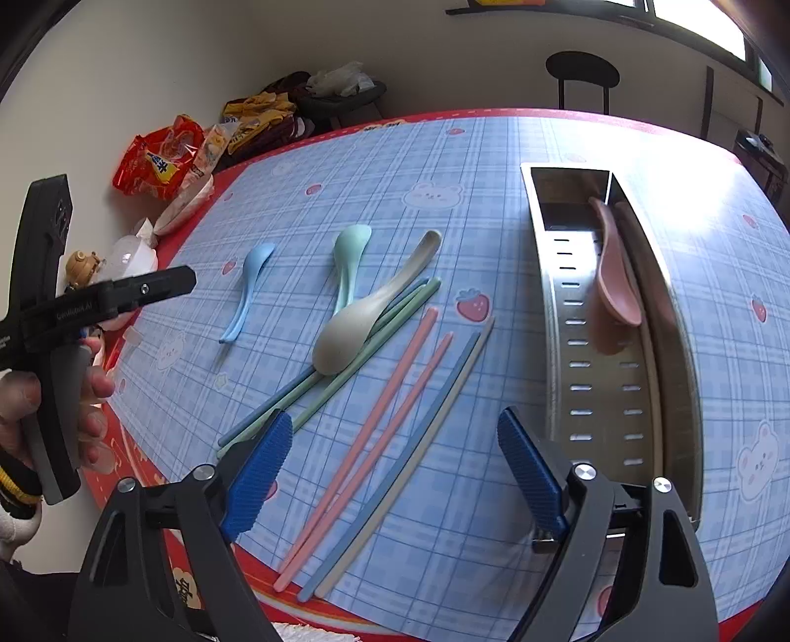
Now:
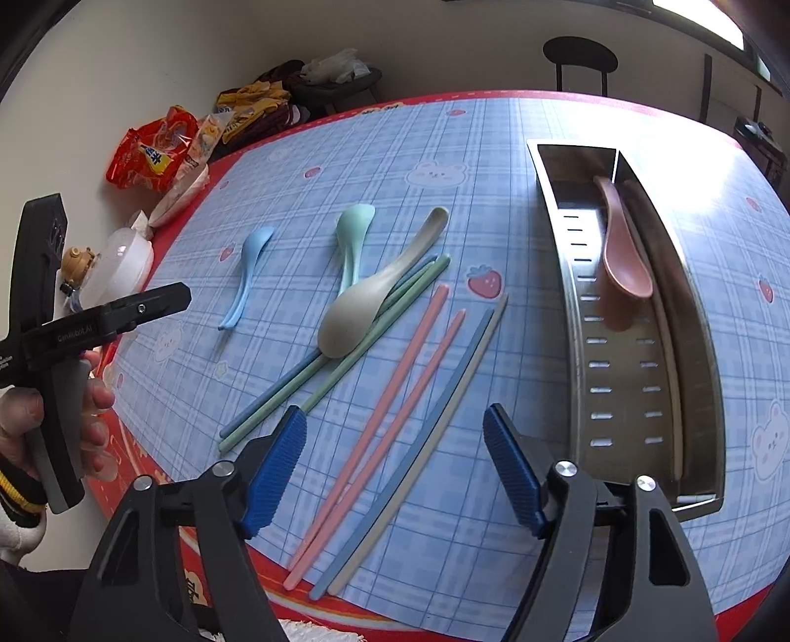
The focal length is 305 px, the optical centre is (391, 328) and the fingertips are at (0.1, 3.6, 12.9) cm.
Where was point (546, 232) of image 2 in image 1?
[534, 255]
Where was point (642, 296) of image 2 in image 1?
[634, 320]
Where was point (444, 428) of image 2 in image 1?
[427, 445]
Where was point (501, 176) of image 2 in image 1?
[495, 198]
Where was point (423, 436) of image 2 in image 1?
[407, 452]
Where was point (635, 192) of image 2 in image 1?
[625, 214]
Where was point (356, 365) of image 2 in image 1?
[348, 382]
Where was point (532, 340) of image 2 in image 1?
[515, 363]
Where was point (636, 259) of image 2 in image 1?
[625, 282]
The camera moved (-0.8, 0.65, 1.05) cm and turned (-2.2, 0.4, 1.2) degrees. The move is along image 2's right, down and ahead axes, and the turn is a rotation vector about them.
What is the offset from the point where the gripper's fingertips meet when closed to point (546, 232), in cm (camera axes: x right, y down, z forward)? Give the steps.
In image 1: (534, 255)
Lens distortion: too large to triangulate
Estimated depth ≈ 21.1 cm
Right of the camera ≈ 12.3 cm
Down from the camera ≈ -7.7 cm
Offset = (right, down, depth) − fingertips = (12.3, -7.7, 21.1) − (0.1, 3.6, 12.9) = (12.2, -11.3, 8.2) cm
Would closing now pinch that exact spot? no
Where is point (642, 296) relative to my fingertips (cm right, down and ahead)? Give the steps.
In image 1: (634, 320)
Lens distortion: too large to triangulate
Estimated depth ≈ 13.9 cm
Right of the camera ≈ 15.4 cm
Down from the camera ≈ -2.0 cm
Offset = (right, down, depth) − fingertips = (15.4, -2.0, 13.9) − (0.1, 3.6, 12.9) = (15.3, -5.6, 1.0) cm
Would closing now pinch that exact spot? no
